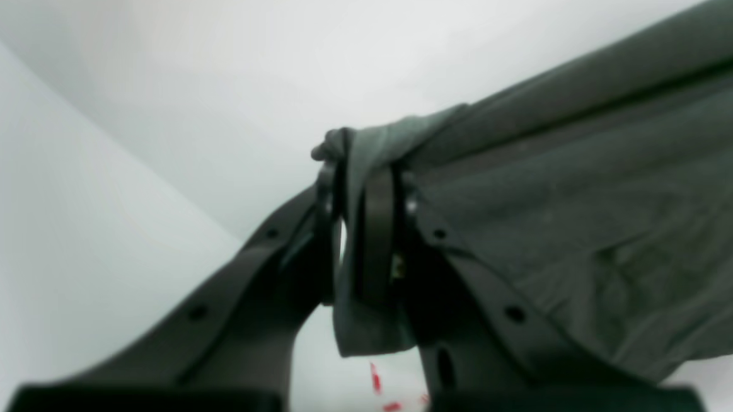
<question>What depth does the camera see the spot at pixel (455, 60) at? Roughly is fine.</question>
<answer>Close to 22 inches.</answer>
<question>Tell me which of the spot at pixel (325, 216) and the spot at pixel (265, 100) sits nearer to the lens.</question>
<answer>The spot at pixel (325, 216) sits closer.</answer>
<question>What's the z-distance of the spot at pixel (469, 295) from the camera? Roughly is fine.</question>
<answer>Depth: 3 inches.</answer>
<question>10 inches — is the spot at pixel (77, 14) closer than that to the camera? Reply YES or NO.</question>
<answer>NO</answer>
<question>Estimate the real-world distance between the spot at pixel (265, 100) and the spot at pixel (469, 295). Roughly is fine.</question>
<answer>The distance is about 23 inches.</answer>
<question>How far does the camera sit from the spot at pixel (253, 289)? Roughly is fine.</question>
<answer>3 inches or so.</answer>
